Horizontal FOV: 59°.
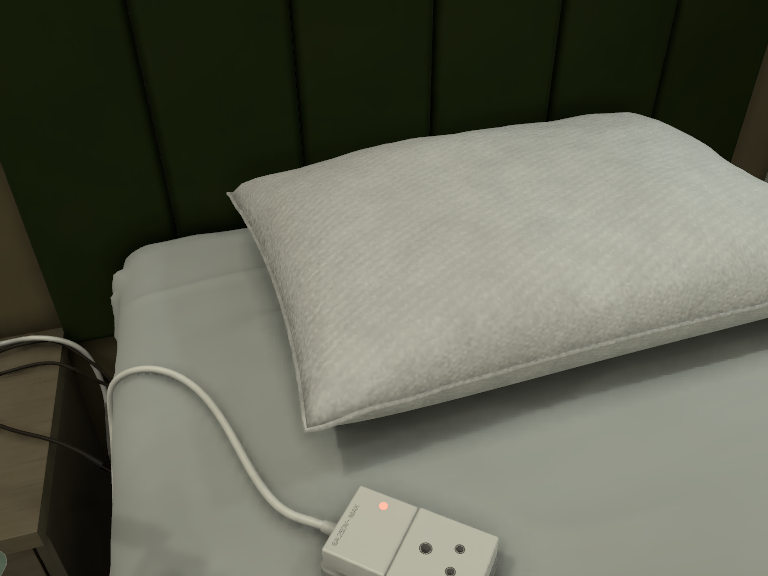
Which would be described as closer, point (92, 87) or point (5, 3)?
point (5, 3)

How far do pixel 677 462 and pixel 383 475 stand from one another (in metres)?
0.252

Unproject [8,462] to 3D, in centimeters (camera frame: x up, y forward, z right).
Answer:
(-19.7, 76.0, -42.4)

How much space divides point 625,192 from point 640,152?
10.6 centimetres

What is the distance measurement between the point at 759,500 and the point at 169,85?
0.733m

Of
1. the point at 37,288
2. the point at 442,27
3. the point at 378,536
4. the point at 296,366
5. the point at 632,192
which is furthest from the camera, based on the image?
the point at 37,288

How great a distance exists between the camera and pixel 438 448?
0.587m

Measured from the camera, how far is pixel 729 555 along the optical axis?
19.84 inches

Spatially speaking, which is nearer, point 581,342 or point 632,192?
point 581,342

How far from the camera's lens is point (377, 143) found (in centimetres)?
91.1

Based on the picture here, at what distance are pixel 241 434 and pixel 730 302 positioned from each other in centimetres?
47.1

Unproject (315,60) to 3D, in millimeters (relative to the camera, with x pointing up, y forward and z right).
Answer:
(279, 824, -84)

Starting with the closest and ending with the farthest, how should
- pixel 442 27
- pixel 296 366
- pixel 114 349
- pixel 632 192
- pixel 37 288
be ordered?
pixel 296 366
pixel 632 192
pixel 442 27
pixel 37 288
pixel 114 349

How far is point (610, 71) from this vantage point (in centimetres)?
95.4

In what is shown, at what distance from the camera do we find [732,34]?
97.9 centimetres

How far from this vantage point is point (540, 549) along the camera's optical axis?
50.8cm

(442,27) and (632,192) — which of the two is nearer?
(632,192)

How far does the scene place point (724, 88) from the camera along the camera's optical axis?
1.030m

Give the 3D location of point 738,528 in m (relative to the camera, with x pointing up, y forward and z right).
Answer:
(-0.187, 0.523, 0.275)

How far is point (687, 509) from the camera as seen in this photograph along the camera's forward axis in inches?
21.10

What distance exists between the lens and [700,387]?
0.648 meters

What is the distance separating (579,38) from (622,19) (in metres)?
0.065

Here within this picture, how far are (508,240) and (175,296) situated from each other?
15.62 inches
